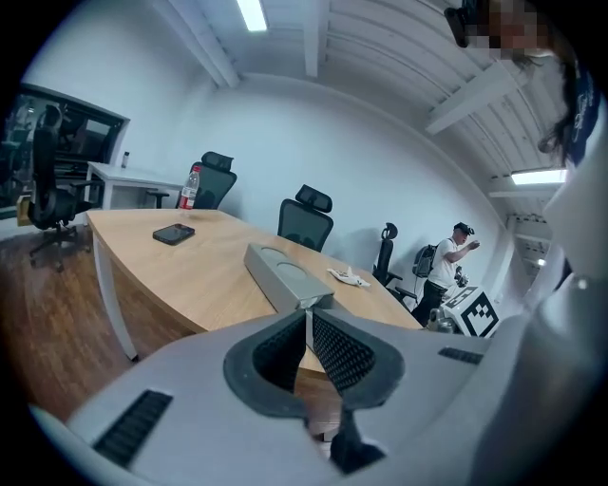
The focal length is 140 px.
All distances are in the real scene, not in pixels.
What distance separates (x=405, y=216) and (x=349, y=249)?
34.71 inches

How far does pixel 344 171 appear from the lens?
1593 millimetres

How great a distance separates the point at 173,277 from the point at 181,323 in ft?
0.323

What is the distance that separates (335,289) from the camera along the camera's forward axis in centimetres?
50.5

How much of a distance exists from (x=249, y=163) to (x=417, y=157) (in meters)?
2.251

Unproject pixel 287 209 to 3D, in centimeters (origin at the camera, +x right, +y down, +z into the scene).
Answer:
(-14.9, -26.5, 116.0)

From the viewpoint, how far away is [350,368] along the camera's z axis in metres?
0.062

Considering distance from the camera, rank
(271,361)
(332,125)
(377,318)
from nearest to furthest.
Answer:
(271,361) < (377,318) < (332,125)

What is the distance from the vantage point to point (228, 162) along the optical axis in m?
1.215

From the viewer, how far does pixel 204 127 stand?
147.1 cm

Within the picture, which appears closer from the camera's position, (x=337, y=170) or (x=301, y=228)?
(x=301, y=228)

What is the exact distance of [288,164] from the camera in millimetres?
1597

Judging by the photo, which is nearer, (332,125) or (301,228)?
(301,228)

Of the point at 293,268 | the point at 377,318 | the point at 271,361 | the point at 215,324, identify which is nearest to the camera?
the point at 271,361

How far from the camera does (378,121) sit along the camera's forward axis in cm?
144.7

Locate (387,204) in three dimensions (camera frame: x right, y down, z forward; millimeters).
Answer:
(1033, -466, 1643)

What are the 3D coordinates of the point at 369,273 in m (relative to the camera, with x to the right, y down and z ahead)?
(0.446, 0.229, 0.943)

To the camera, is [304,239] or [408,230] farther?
[408,230]

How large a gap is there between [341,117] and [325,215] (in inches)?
54.37

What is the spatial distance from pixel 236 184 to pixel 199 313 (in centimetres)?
181.8

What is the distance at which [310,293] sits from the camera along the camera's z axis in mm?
266

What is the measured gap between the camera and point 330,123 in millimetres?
1488

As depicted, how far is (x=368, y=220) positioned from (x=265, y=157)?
149.3cm
